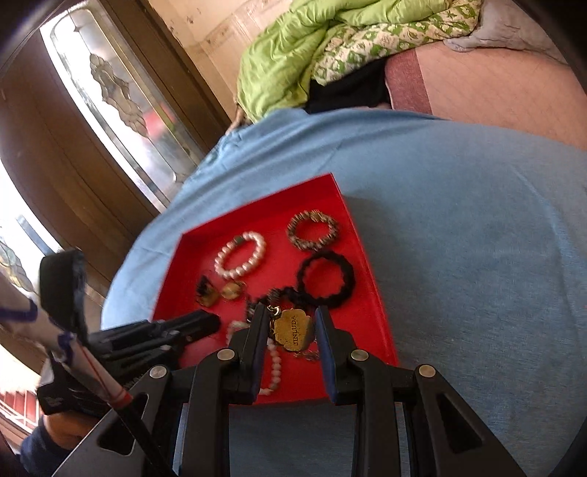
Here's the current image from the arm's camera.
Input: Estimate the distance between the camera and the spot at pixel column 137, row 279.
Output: 36.7 centimetres
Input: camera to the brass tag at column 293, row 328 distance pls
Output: 11.5 centimetres
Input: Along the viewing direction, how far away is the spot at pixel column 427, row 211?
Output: 20.4 centimetres
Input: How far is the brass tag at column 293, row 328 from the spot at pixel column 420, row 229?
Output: 16.3 centimetres
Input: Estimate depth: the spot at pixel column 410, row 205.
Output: 22.0 centimetres
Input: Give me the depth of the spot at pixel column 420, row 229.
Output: 19.5 centimetres
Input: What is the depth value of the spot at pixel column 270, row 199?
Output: 28.5 centimetres
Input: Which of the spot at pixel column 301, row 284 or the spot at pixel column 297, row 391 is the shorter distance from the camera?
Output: the spot at pixel column 297, row 391
